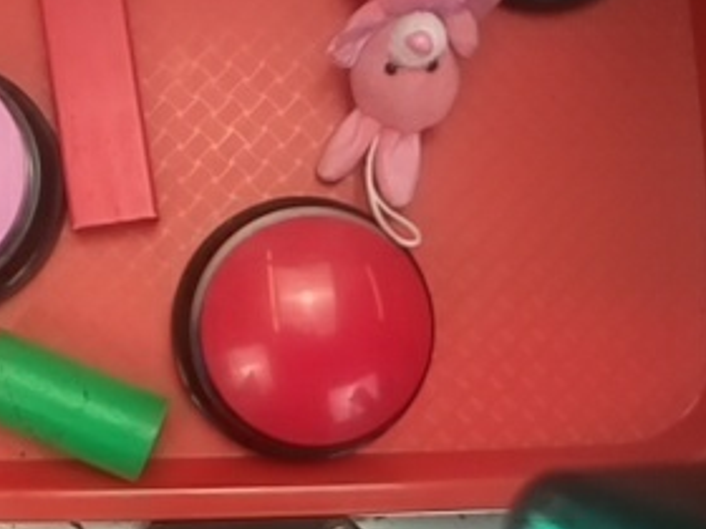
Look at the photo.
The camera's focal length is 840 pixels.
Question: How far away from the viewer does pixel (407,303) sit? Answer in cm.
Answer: approx. 27.2 centimetres

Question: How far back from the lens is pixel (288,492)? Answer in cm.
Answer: approx. 27.5 centimetres

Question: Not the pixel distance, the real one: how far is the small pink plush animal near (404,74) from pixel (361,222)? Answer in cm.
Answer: approx. 4.9 centimetres

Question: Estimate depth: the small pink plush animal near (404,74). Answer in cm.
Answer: approx. 27.6 centimetres

